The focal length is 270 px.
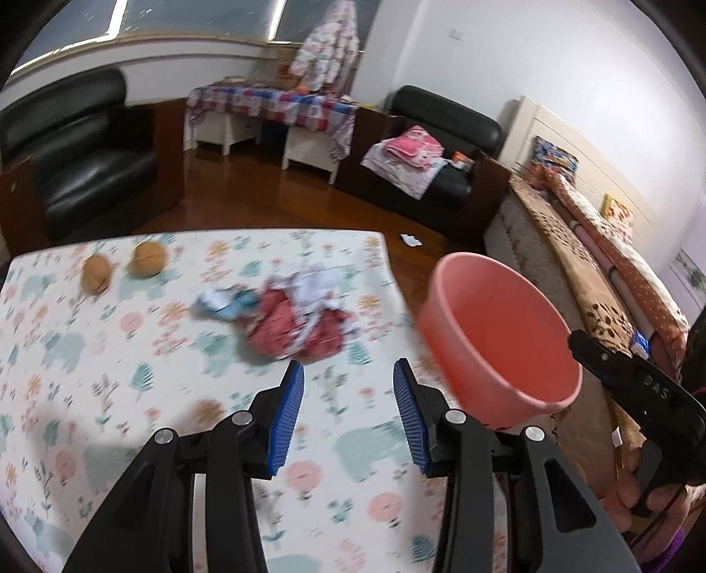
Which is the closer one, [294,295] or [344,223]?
[294,295]

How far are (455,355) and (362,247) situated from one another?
0.547 ft

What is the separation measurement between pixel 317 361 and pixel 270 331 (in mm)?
48

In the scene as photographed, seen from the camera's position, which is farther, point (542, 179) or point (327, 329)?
point (542, 179)

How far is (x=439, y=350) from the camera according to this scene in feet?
0.761

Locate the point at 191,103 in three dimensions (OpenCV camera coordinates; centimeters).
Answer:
(-116.9, -143.8, 135.3)

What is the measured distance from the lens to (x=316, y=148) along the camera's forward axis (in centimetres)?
149.2

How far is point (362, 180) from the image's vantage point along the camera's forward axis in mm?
1473

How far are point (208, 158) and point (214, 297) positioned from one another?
194.1 cm

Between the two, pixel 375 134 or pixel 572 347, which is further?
pixel 375 134

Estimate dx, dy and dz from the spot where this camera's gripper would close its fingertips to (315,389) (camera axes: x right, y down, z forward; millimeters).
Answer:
(-26, 32, 62)

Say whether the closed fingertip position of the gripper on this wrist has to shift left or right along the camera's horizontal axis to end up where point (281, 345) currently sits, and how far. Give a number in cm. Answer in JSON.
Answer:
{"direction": "left", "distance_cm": 4.8}

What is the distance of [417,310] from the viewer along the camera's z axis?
1001 millimetres

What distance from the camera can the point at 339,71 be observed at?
4.525ft

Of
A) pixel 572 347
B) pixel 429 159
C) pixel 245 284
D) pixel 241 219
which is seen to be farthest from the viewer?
pixel 429 159

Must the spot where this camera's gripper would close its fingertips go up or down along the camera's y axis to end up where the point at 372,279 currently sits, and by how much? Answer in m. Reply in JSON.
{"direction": "up", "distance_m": 0.056}

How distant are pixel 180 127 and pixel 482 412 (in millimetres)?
1327

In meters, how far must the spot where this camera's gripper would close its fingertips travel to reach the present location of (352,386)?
0.078

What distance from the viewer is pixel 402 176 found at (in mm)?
1319

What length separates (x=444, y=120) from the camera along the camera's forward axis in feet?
4.850

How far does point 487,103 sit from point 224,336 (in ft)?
7.289

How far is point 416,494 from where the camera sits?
14.9 centimetres

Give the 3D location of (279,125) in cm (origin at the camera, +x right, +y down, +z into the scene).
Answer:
(-58.1, -140.9, 182.6)

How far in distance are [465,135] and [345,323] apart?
6.168ft

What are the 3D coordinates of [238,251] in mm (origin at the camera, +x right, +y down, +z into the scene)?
(-116, -49, 260)

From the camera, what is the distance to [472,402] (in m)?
0.212

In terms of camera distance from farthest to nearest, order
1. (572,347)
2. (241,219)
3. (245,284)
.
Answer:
(241,219) > (245,284) > (572,347)
